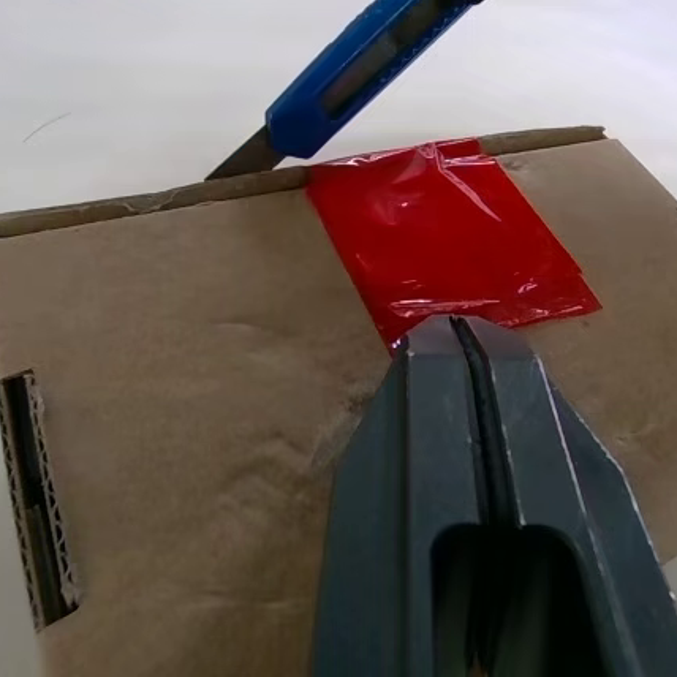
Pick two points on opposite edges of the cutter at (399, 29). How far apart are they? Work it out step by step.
True size ≈ 1.4 cm
Edges: (373, 2), (422, 53)
Size in the image = sqrt((422 - 373)^2 + (53 - 2)^2) = 71 px
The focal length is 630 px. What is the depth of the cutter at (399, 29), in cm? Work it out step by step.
Distance = focal length * true size / size in the image = 630 * 1.4 / 71 = 12.4 cm
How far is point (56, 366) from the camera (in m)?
0.096
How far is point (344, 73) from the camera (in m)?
0.132
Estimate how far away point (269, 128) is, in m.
0.137
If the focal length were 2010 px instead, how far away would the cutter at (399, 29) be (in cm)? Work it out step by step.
Distance = focal length * true size / size in the image = 2010 * 1.4 / 71 = 39.6 cm
